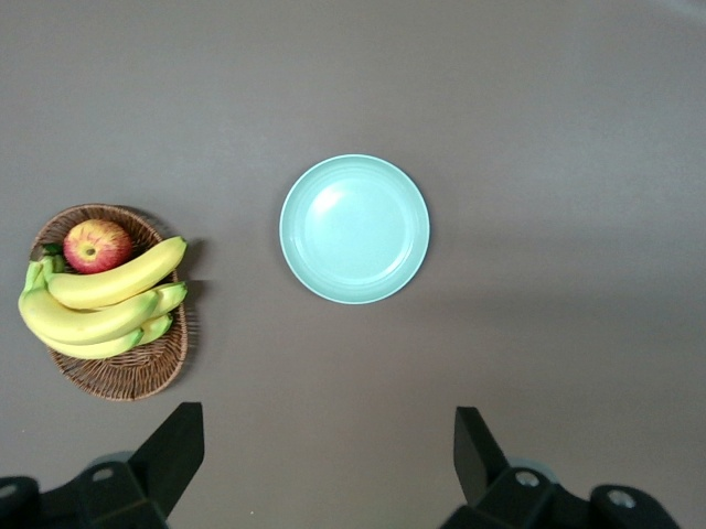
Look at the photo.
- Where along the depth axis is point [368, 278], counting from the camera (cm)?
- 59.6 cm
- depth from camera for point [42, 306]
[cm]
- 52.6 cm
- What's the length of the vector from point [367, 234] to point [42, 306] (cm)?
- 42.1 cm
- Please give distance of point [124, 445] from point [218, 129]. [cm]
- 50.1 cm
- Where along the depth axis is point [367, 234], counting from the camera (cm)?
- 58.7 cm
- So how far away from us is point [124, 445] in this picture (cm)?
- 65.6 cm
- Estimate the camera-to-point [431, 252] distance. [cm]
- 59.4 cm
